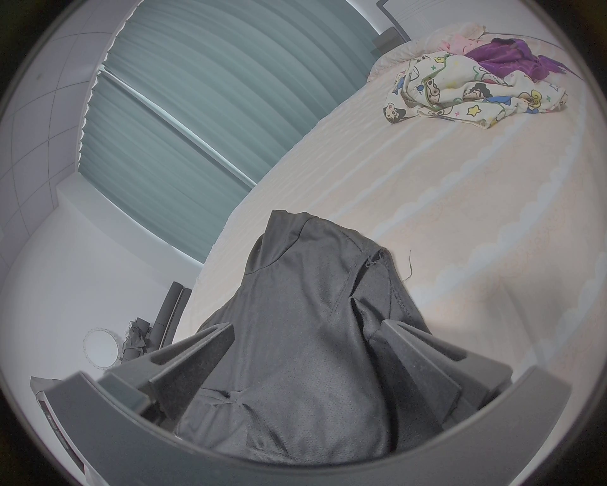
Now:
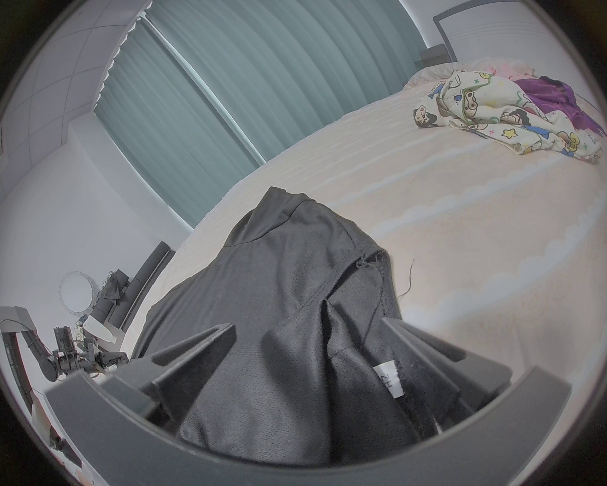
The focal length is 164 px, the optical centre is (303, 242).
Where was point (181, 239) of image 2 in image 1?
[194, 276]
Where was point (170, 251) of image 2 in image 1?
[184, 289]
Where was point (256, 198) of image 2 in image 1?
[260, 223]
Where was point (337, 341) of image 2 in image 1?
[369, 327]
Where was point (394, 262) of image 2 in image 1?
[395, 255]
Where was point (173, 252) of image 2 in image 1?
[188, 289]
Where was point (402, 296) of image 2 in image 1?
[407, 280]
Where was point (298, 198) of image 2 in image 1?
[302, 217]
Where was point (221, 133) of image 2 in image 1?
[207, 166]
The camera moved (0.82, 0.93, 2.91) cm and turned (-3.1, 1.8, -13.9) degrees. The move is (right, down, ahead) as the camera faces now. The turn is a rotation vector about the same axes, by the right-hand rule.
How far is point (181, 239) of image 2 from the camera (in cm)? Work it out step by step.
Match in image 1: (194, 276)
Lens distortion: too large to triangulate
Depth by eye ≈ 201.9 cm
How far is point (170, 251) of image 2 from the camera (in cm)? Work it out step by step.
Match in image 1: (184, 289)
Lens distortion: too large to triangulate
Depth by eye ≈ 180.1 cm
